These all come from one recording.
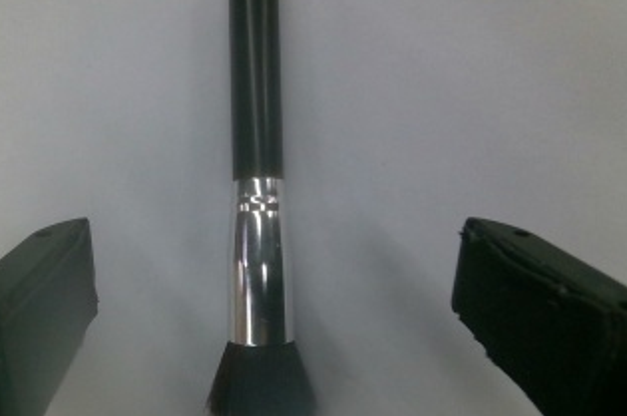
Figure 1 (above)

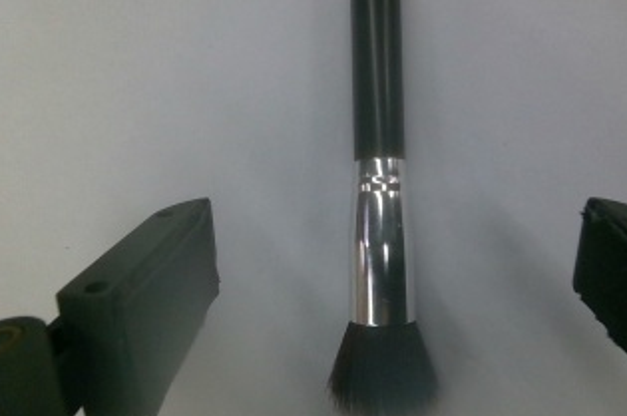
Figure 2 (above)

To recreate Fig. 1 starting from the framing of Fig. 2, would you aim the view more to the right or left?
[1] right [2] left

[1]

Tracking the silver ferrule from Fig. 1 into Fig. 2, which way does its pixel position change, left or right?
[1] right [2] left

[1]

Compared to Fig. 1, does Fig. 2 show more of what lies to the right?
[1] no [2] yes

[1]

